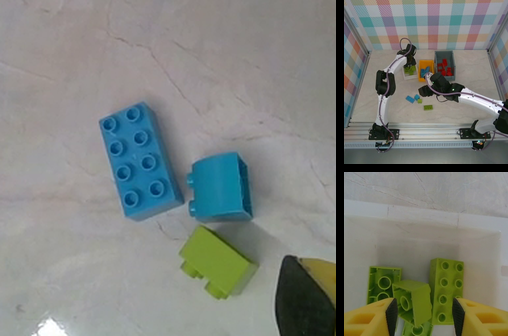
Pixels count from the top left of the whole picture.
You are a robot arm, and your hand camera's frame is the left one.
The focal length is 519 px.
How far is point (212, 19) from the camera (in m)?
0.339
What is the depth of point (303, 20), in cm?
31.6
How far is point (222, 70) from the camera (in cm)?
32.4
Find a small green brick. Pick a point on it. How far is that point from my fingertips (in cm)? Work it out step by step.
Where the fingertips would meet: at (133, 286), depth ≈ 9.3 cm
Small green brick: at (216, 260), depth ≈ 25.6 cm
Ahead = object depth − fingertip depth = 25.6 − 9.3 = 16.3 cm
Right of the fingertips ≈ 4.4 cm
Down from the fingertips ≈ 4.8 cm
Total distance = √(ahead² + right² + down²) = √(16.3² + 4.4² + 4.8²) = 17.6 cm
